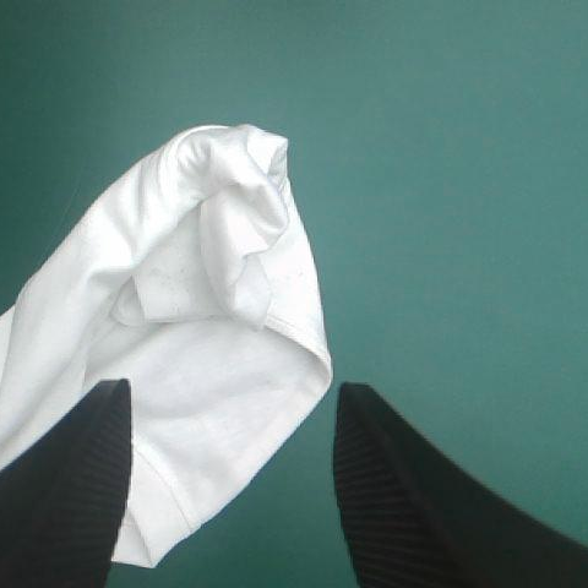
From the lens, the cloth located at (177, 290) is about 9 inches away.
